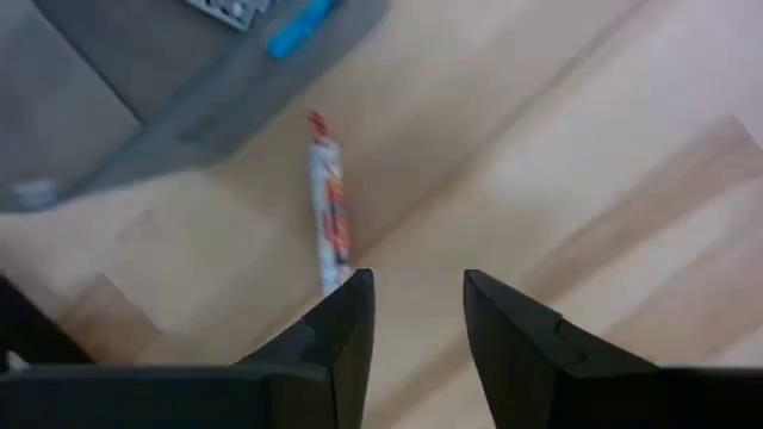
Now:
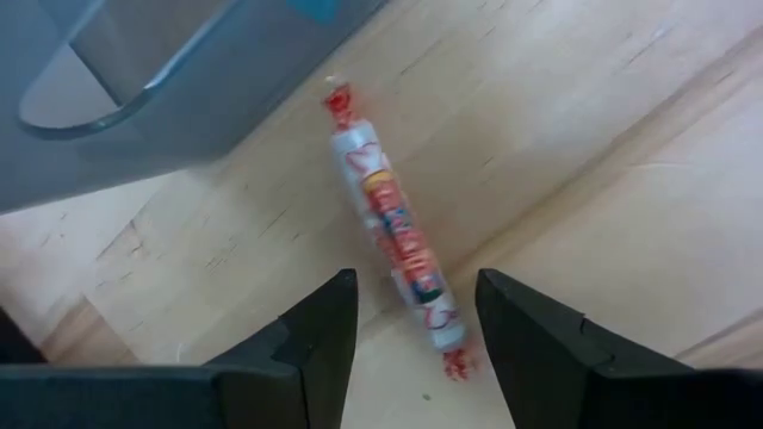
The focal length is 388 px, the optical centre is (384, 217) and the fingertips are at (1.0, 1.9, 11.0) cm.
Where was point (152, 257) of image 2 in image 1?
[161, 238]
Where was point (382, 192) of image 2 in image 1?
[336, 191]
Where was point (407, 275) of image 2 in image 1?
[334, 245]
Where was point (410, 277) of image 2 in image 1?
[336, 246]
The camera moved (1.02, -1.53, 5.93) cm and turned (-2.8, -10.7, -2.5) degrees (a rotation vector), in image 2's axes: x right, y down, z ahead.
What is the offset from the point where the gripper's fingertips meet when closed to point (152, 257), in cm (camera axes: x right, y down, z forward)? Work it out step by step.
In image 1: (161, 238)
Lens distortion: small
Corrected for the turn = (161, 238) rotated by (2.8, 10.7, 2.5) degrees = (249, 211)
Shift in x = 249 - 152 = 97 px
Pixels from centre = 249 - 384 = -135 px
Depth = (focal length × move right - pixels from centre × move ahead) / shift = (388 × 1.02 - (-135) × 5.93) / 97 = (395.76 - (-800.55)) / 97 = 1196.31 / 97 = 12.3 cm
Right of the camera = (x - centre x) × depth / focal length = (152 - 384) × 12.3 / 388 = -7.4 cm
Down from the camera = (y - centre y) × depth / focal length = (257 - 217) × 12.3 / 388 = 1.3 cm
Offset = (right, down, depth) - fingertips = (-7.4, 1.3, 12.3) - (1.0, 1.9, 11.0) = (-8.4, -0.6, 1.3) cm
Would closing now pinch that exact spot? no
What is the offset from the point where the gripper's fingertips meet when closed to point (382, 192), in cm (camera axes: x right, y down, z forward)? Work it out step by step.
In image 1: (336, 191)
Lens distortion: small
Corrected for the turn = (336, 191) rotated by (2.8, 10.7, 2.5) degrees = (410, 172)
Shift in x = 410 - 382 = 28 px
Pixels from centre = 410 - 384 = 26 px
Depth = (focal length × move right - pixels from centre × move ahead) / shift = (388 × 1.02 - 26 × 5.93) / 28 = (395.76 - 154.18) / 28 = 241.58 / 28 = 8.6 cm
Right of the camera = (x - centre x) × depth / focal length = (382 - 384) × 8.6 / 388 = 0.0 cm
Down from the camera = (y - centre y) × depth / focal length = (192 - 217) × 8.6 / 388 = -0.6 cm
Offset = (right, down, depth) - fingertips = (0.0, -0.6, 8.6) - (1.0, 1.9, 11.0) = (-1.0, -2.5, -2.4) cm
Would closing now pinch that exact spot? no
